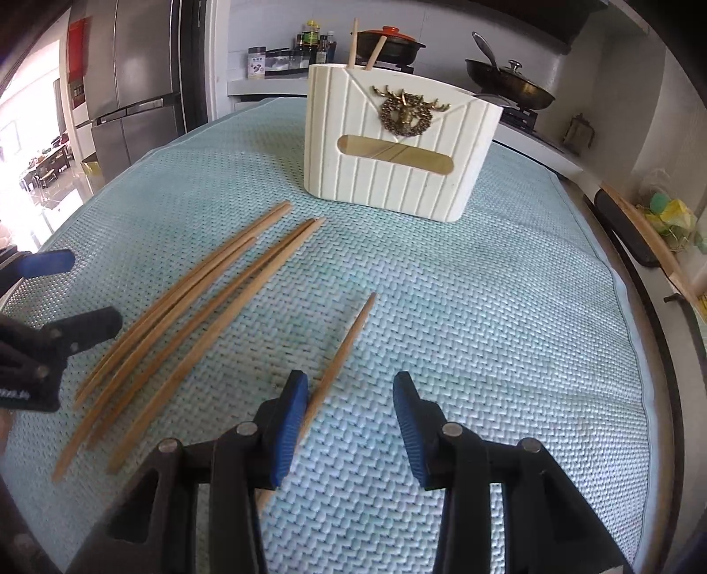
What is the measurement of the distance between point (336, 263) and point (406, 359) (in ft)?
0.269

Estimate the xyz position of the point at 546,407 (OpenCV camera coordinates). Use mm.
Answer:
(133, 69, 138)

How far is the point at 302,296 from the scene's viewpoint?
0.170 meters

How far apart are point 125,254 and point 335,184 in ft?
0.667

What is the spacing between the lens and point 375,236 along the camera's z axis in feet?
0.696

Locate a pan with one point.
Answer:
[512, 84]

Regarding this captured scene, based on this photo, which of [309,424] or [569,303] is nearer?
[309,424]

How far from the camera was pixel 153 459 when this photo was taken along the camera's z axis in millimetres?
52

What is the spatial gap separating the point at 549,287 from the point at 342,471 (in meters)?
0.243

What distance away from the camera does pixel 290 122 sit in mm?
407

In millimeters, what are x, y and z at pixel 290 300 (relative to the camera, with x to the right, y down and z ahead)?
(-36, -3, 167)

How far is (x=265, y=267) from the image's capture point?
0.598 ft

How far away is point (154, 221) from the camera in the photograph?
0.682 feet

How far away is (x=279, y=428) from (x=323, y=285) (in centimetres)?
11.3

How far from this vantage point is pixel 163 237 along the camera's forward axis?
0.195 m

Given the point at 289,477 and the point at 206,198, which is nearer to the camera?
the point at 289,477

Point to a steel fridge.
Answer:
(132, 79)

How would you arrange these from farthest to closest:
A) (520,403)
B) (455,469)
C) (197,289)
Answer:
(197,289) > (520,403) > (455,469)

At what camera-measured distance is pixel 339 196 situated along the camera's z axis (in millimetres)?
235
